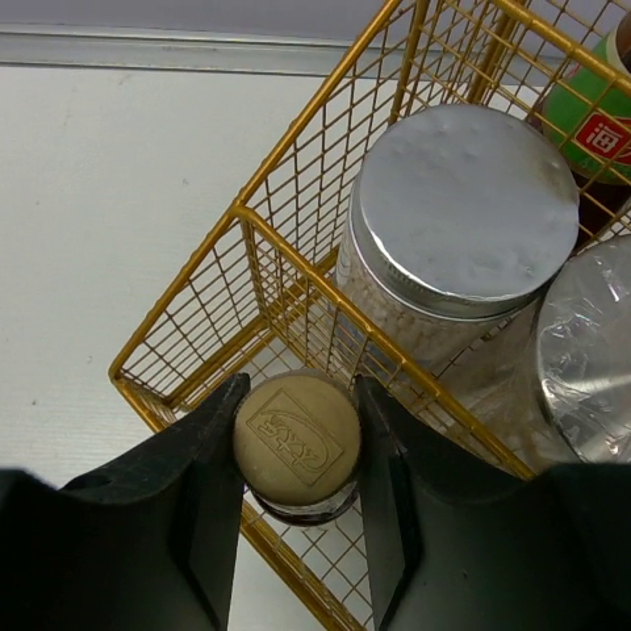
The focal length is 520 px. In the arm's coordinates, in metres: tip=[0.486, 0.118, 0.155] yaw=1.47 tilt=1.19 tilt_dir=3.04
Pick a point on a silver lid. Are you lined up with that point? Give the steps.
Silver lid: at (464, 209)
Going straight down, the gripper lands at: (300, 386)
Offset right in the picture ≈ 0.042 m
Offset up in the picture ≈ 0.036 m
Picture right, in the arm's axes = (cos(yaw), sin(yaw)) = (cos(1.47), sin(1.47)) = (0.101, 0.995)
Picture up, in the arm's axes = (-sin(yaw), cos(yaw)) = (-0.995, 0.101)
Move = offset right · picture right + offset up · picture up = 0.042 · (0.101, 0.995) + 0.036 · (-0.995, 0.101) = (-0.032, 0.045) m
Goal = tip + move = (0.486, 0.118) + (-0.032, 0.045) = (0.454, 0.163) m
Distance to move = √((-0.032)² + 0.045²) = 0.055 m
Lined up (within 0.02 m)? 0.055 ≥ 0.02, so no
